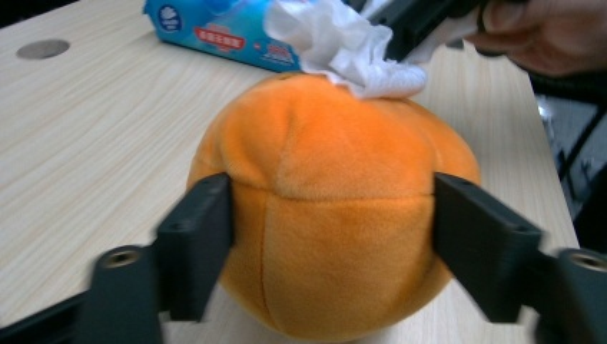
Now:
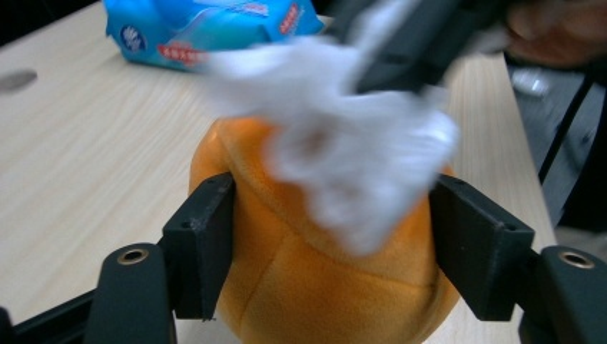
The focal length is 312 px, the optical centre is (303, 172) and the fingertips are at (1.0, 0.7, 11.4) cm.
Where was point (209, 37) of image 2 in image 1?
[248, 24]
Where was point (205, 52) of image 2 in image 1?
[242, 38]
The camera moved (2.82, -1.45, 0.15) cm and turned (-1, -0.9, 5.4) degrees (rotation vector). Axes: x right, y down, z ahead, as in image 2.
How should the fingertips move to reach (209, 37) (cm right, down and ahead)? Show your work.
Match in image 1: (248, 24)
Lens distortion: small
Corrected for the turn = (248, 24) rotated by (1, 0.9, -5.4) degrees = (239, 23)
Disparity in x = 239 − 209 = 30 px
Pixels from centre = 239 − 303 = -64 px
Depth = (focal length × move right − pixels from centre × move ahead) ÷ disparity = (312 × 2.82 − (-64) × 0.15) ÷ 30 = (879.84 − (-9.6)) ÷ 30 = 889.44 ÷ 30 = 29.6 cm
Right of the camera = (x − centre x) × depth ÷ focal length = (209 − 303) × 29.6 ÷ 312 = -8.9 cm
Down from the camera = (y − centre y) × depth ÷ focal length = (37 − 172) × 29.6 ÷ 312 = -12.8 cm
From the fingertips = (right, down, depth) − fingertips = (-8.9, -12.8, 29.6) − (1.0, 0.7, 11.4) = (-9.9, -13.5, 18.2) cm
Is that point where the fingertips would close? no
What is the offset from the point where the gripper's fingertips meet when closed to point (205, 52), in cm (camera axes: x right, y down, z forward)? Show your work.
Match in image 1: (242, 38)
Lens distortion: small
Corrected for the turn = (242, 38) rotated by (1, 0.9, -5.4) degrees = (234, 38)
Disparity in x = 234 − 205 = 29 px
Pixels from centre = 234 − 303 = -69 px
Depth = (focal length × move right − pixels from centre × move ahead) ÷ disparity = (312 × 2.82 − (-69) × 0.15) ÷ 29 = (879.84 − (-10.35)) ÷ 29 = 890.19 ÷ 29 = 30.7 cm
Right of the camera = (x − centre x) × depth ÷ focal length = (205 − 303) × 30.7 ÷ 312 = -9.6 cm
Down from the camera = (y − centre y) × depth ÷ focal length = (52 − 172) × 30.7 ÷ 312 = -11.8 cm
From the fingertips = (right, down, depth) − fingertips = (-9.6, -11.8, 30.7) − (1.0, 0.7, 11.4) = (-10.6, -12.5, 19.3) cm
Is that point where the fingertips would close? no
